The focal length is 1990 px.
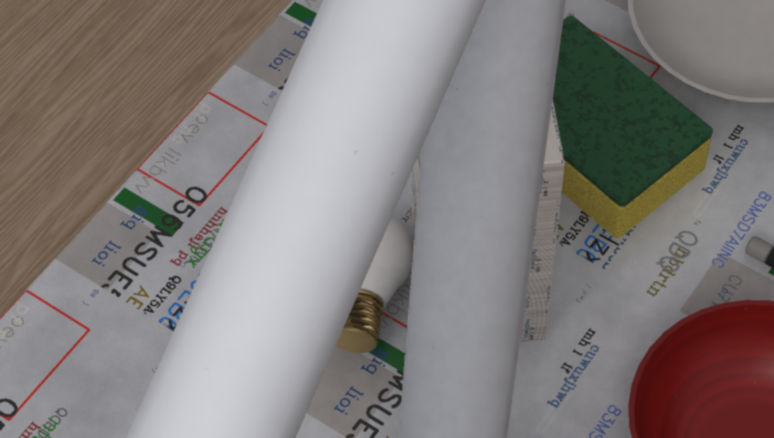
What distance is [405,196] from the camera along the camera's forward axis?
1136 mm

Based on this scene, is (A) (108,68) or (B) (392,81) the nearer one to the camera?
(B) (392,81)

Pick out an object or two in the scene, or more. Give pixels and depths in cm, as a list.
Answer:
- sponge (620, 133): 111.1 cm

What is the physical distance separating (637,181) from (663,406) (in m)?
0.13

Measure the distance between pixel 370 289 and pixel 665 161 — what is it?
7.16 inches

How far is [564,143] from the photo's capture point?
1108 mm

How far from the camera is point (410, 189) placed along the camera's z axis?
1.14 m

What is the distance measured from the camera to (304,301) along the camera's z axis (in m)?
0.56

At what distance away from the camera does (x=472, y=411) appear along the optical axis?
0.80 metres

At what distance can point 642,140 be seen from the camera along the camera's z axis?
1.11 metres

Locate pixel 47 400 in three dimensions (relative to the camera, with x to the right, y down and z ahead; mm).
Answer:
(-182, 97, 1066)

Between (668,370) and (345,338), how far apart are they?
0.17m

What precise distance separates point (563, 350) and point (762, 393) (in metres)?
0.11

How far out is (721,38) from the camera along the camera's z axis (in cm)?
119.1

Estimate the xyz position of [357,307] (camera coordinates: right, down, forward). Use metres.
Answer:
(-0.016, 0.047, 1.053)

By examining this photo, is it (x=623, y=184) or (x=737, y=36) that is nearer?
(x=623, y=184)

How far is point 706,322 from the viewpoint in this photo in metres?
1.05

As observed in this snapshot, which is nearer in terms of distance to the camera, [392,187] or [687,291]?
[392,187]
